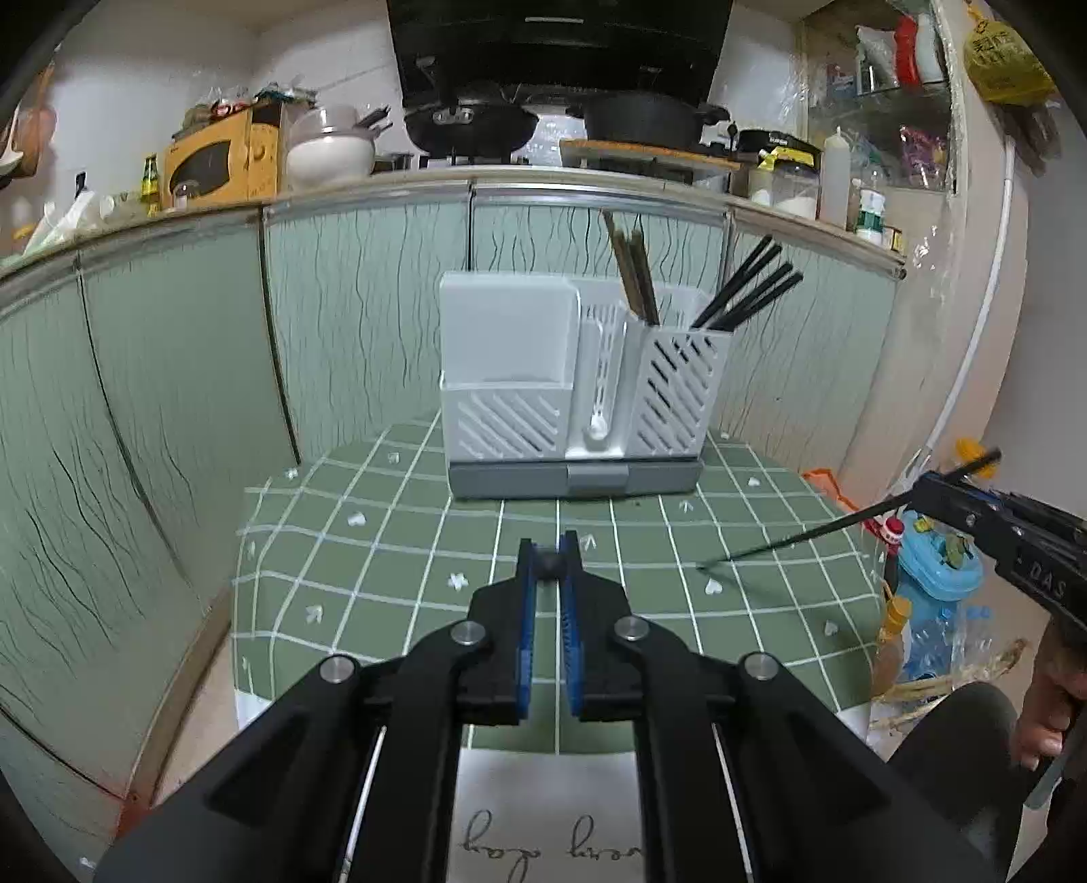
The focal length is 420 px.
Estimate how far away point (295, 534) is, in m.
0.307
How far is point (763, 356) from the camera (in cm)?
72.0
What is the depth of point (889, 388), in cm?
68.1
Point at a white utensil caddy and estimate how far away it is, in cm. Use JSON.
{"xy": [564, 397], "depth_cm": 33.1}
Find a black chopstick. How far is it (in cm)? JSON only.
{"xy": [730, 289], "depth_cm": 31.5}
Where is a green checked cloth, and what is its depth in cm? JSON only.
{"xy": [360, 556], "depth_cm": 29.9}
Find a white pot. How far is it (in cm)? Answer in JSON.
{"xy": [330, 160], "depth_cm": 56.6}
